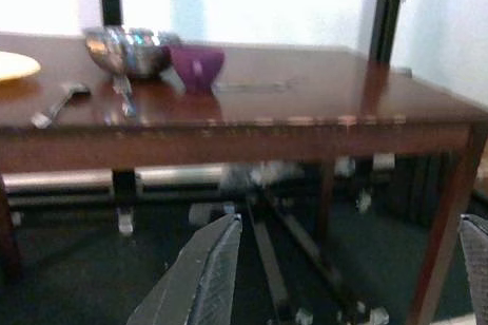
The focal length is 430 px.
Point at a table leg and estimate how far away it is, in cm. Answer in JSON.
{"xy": [455, 195], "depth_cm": 75.4}
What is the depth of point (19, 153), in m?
0.49
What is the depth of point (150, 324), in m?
0.07
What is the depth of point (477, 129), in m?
0.71
